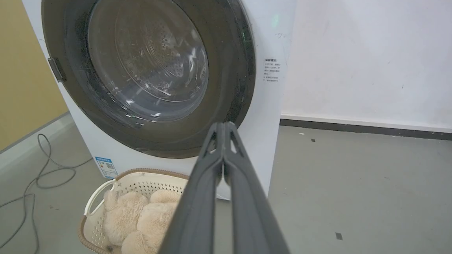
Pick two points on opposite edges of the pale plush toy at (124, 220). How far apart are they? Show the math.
True size ≈ 11.6 cm
Edges: (124, 239), (126, 193)
Size in the image = √((126 - 124)² + (239 - 193)²) = 46 px
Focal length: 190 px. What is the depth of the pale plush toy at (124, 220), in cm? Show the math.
Distance from the camera = focal length · true size / size in the image = 190 · 11.6 / 46 = 47.9 cm
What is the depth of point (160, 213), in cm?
50.5
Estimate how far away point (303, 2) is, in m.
0.722
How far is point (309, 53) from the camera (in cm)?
81.2
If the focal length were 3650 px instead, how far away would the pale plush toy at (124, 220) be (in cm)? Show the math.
Distance from the camera = focal length · true size / size in the image = 3650 · 11.6 / 46 = 920.4 cm
